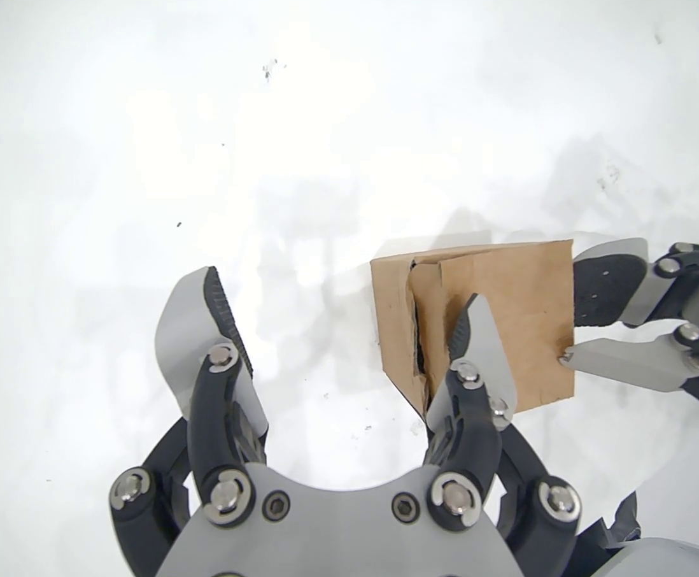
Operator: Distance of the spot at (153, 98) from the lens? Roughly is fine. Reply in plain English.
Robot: The photo places the spot at (153, 98) at a depth of 182 mm.
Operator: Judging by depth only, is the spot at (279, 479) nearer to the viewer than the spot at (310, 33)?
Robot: Yes.
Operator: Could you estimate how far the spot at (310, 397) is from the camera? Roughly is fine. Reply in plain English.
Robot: The estimated depth of the spot at (310, 397) from the camera is 213 mm.
